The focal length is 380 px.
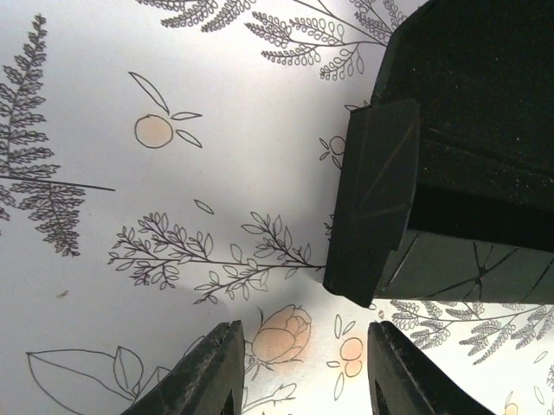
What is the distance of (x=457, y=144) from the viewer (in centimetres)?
12.6

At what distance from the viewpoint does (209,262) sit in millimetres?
97

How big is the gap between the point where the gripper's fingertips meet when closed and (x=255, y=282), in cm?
2.1

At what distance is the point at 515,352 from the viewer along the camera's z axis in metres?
0.157

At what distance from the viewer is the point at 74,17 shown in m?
0.081

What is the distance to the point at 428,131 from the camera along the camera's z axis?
0.395ft

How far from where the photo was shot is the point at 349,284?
0.097 metres

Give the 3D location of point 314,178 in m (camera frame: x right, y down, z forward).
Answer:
(0.011, -0.008, 0.109)

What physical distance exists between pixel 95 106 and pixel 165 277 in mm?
42

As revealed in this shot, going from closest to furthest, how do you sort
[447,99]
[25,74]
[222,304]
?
[25,74]
[222,304]
[447,99]

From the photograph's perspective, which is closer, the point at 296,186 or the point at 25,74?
the point at 25,74

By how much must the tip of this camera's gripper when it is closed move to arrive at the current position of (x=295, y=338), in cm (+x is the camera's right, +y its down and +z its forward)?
(-0.2, 0.4, 1.4)

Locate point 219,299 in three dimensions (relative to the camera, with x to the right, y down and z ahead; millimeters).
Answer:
(-15, 24, 99)

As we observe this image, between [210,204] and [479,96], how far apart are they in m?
0.097

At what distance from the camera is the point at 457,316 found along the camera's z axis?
13.9cm

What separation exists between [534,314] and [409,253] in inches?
4.72

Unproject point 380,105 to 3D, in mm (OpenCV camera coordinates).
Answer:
(26, -26, 94)

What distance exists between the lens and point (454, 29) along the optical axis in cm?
10.8

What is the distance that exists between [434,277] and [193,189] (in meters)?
0.064

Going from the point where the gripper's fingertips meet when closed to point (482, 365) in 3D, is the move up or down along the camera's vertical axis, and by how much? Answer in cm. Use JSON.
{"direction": "down", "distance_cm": 3.1}

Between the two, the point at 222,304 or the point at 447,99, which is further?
the point at 447,99

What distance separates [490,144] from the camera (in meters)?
0.132

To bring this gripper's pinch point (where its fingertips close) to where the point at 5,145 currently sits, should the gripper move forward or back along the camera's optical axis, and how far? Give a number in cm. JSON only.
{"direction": "back", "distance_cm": 1.7}

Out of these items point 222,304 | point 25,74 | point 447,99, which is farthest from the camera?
point 447,99

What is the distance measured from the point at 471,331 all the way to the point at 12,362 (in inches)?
5.79

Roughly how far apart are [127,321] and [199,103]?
2.16 inches
